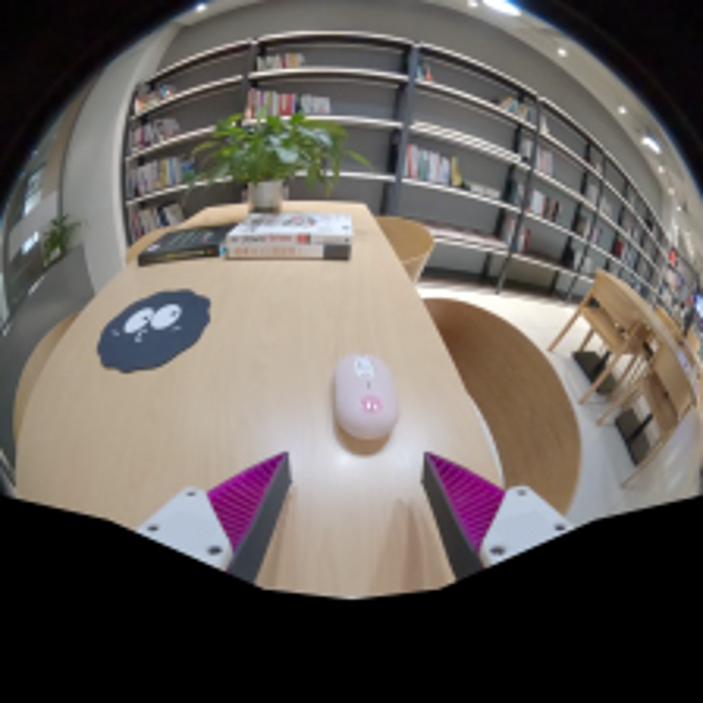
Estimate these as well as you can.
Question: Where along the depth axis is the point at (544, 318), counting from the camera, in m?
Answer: The depth is 2.093 m.

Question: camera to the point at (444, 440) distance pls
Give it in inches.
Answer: About 9.8 in.

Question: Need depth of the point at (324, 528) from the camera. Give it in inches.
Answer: Depth: 7.0 in.

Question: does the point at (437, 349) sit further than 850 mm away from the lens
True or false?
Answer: false

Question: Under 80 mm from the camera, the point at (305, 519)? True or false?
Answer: false

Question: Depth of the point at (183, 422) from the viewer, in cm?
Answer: About 23.0 cm.

